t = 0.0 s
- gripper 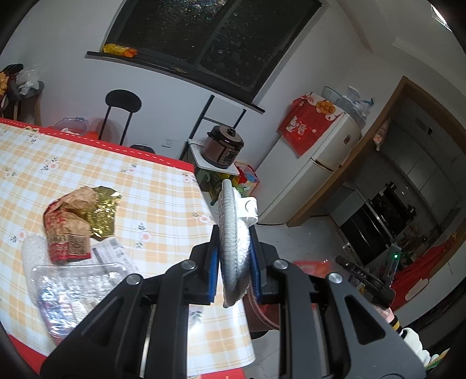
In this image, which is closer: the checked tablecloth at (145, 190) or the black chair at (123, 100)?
The checked tablecloth
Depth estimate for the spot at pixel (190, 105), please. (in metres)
Approximately 1.29 meters
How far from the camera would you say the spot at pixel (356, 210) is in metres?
Approximately 2.58 meters
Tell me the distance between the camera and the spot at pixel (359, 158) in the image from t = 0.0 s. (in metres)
Approximately 1.57 meters
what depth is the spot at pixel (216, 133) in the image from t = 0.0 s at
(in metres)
Approximately 1.25 meters
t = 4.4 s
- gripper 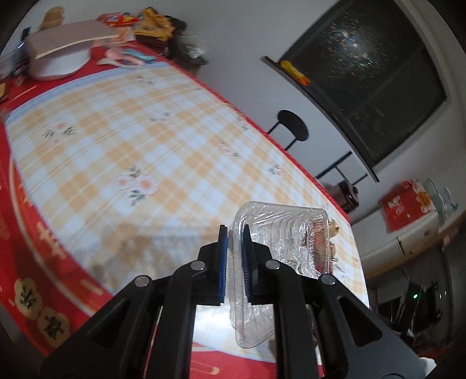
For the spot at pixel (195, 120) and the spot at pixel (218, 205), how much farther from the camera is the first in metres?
Approximately 0.11 meters
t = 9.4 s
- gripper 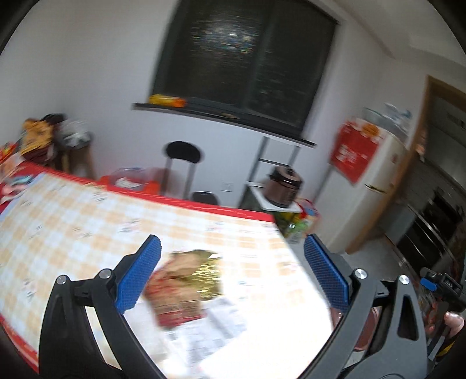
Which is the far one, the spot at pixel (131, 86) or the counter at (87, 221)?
The spot at pixel (131, 86)
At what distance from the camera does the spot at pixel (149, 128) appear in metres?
Approximately 1.16 meters
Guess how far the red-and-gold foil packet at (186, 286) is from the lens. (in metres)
Approximately 0.31 meters
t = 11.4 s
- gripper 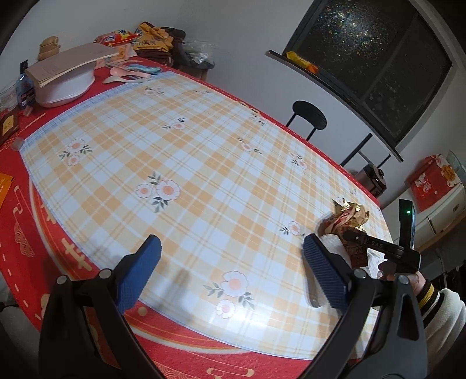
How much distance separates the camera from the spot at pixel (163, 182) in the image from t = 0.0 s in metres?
Approximately 0.52 meters
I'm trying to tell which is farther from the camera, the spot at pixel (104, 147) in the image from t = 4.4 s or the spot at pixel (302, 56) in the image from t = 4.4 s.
The spot at pixel (302, 56) in the image from t = 4.4 s
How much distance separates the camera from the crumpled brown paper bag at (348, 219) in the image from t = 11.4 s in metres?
Approximately 0.32 meters
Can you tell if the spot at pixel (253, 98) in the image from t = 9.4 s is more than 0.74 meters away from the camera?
Yes
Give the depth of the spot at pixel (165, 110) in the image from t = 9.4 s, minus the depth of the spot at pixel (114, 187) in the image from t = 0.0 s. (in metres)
0.72 meters
